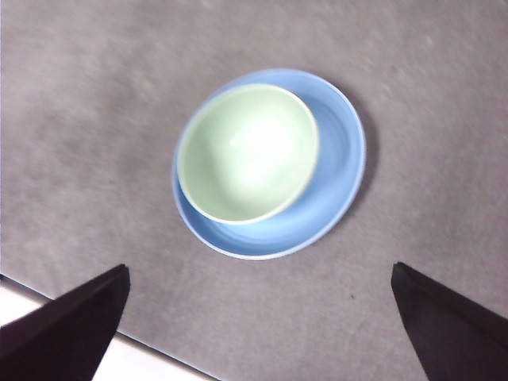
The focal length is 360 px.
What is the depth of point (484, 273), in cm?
28.5
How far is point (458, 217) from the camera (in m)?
0.304
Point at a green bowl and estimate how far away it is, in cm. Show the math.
Position in the image: (249, 146)
Opposite edges: (248, 85), (248, 222)
Size in the image = 222 - 85 = 137 px
Real size ≈ 13.3 cm
Depth = focal length × real size / size in the image = 360 × 13.3 / 137 = 34.9 cm
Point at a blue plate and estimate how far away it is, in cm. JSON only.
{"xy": [279, 236], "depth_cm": 34.9}
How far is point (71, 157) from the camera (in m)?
0.485
